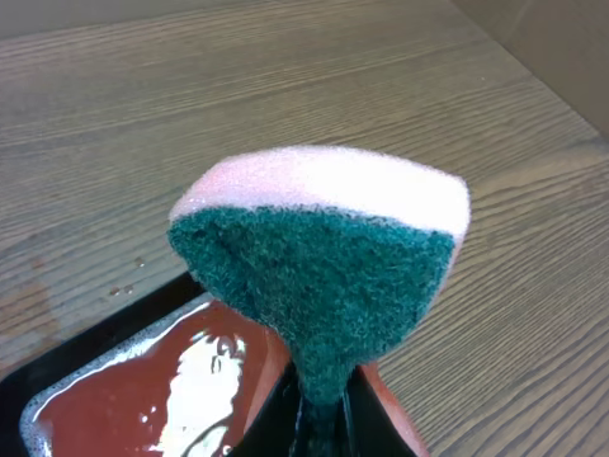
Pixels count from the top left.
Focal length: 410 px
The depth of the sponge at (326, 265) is seven centimetres.
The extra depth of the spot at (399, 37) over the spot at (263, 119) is twelve centimetres.
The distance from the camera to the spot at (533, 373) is thirty-two centimetres.
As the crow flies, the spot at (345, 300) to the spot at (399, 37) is fifty-six centimetres.
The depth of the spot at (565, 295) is thirty-six centimetres.
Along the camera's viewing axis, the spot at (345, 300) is seven centimetres out.
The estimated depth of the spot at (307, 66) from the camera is forty-nine centimetres.
